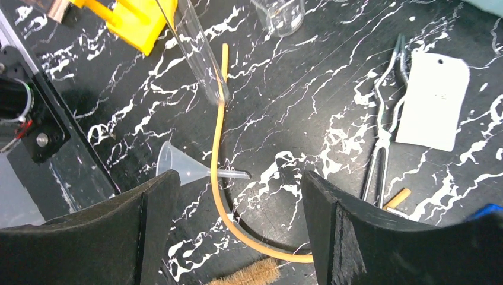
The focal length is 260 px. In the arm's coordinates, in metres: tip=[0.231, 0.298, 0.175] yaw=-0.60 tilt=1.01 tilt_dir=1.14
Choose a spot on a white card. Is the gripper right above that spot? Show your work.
White card: pixel (439, 77)
Spot straight below the gripper: (277, 174)
Error right in the picture ≈ 0.170 m
Error up in the picture ≈ 0.097 m
Picture right, in the arm's axes = (cos(yaw), sin(yaw)) = (cos(-0.60), sin(-0.60)) = (0.825, -0.565)
Picture up, in the arm's axes = (-sin(yaw), cos(yaw)) = (0.565, 0.825)
Move = error right × picture right + error up × picture up = 0.170 × (0.825, -0.565) + 0.097 × (0.565, 0.825) = (0.195, -0.016) m
New position = tip + move = (0.231, 0.298) + (0.195, -0.016) = (0.426, 0.282) m
Length of the move = √(0.195² + (-0.016)²) = 0.196 m
Lined up (within 0.02 m)? 0.196 ≥ 0.02, so no
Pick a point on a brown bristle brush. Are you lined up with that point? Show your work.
Brown bristle brush: pixel (261, 273)
Spot straight below the gripper: (277, 174)
Error right in the picture ≈ -0.019 m
Error up in the picture ≈ -0.109 m
Picture right, in the arm's axes = (cos(yaw), sin(yaw)) = (cos(-0.60), sin(-0.60)) = (0.825, -0.565)
Picture up, in the arm's axes = (-sin(yaw), cos(yaw)) = (0.565, 0.825)
Move = error right × picture right + error up × picture up = -0.019 × (0.825, -0.565) + (-0.109) × (0.565, 0.825) = (-0.077, -0.079) m
New position = tip + move = (0.231, 0.298) + (-0.077, -0.079) = (0.154, 0.219) m
Length of the move = √((-0.077)² + (-0.079)²) = 0.110 m
Lined up (within 0.02 m)? 0.110 ≥ 0.02, so no
